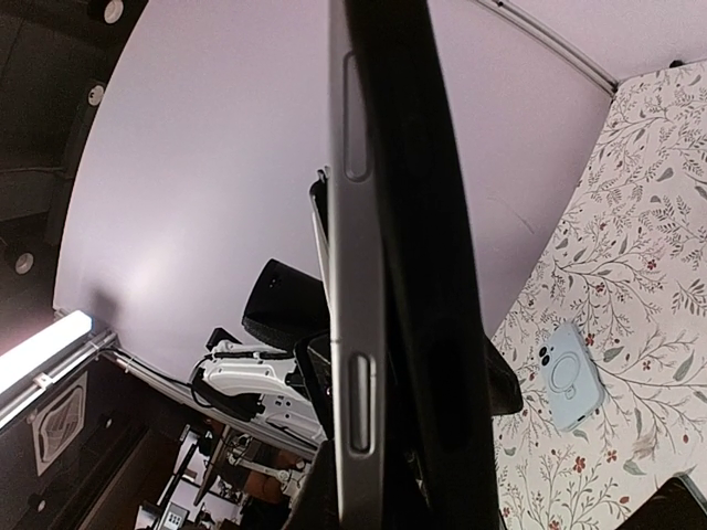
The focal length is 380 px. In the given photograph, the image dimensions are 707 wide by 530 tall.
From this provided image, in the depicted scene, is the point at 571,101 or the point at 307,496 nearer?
the point at 307,496

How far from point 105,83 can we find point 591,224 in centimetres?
272.5

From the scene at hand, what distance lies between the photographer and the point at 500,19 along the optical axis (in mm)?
588

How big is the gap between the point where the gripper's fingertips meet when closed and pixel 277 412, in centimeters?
45.7

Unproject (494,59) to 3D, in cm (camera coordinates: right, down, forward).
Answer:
(26.4, -38.9, 61.1)

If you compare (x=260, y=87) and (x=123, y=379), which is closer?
(x=260, y=87)

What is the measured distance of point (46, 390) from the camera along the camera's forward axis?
0.500 meters

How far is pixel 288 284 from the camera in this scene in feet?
0.872

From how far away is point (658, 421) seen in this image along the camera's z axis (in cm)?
26.2

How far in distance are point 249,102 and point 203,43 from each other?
161 millimetres

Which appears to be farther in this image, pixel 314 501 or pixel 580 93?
pixel 580 93

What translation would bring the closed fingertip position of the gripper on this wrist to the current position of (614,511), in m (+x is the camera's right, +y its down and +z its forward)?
(0.253, 0.191, 0.158)

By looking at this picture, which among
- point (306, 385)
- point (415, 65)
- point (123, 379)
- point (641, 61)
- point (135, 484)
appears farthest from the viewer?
point (135, 484)

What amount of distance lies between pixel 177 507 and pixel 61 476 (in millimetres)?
1797

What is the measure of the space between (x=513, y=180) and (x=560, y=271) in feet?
0.687

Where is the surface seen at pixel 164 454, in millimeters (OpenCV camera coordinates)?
(-2436, 2431, 3958)

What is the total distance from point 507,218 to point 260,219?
471 millimetres

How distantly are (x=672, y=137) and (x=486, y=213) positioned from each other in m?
0.373

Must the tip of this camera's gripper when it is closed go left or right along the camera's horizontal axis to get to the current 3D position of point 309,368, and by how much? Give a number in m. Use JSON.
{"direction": "left", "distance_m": 0.025}

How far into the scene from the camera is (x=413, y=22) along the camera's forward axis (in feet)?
0.166

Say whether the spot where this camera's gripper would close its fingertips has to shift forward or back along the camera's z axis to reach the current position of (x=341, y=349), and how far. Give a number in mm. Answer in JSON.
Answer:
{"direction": "back", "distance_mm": 38}

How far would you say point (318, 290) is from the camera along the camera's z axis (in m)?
0.269

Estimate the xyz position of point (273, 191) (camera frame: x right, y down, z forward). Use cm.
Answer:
(-15.0, -13.2, 67.2)

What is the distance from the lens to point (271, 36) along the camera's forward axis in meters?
0.599

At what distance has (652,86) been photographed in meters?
0.444

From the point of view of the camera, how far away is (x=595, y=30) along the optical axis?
481mm

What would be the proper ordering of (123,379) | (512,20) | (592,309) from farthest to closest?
(123,379) > (512,20) > (592,309)
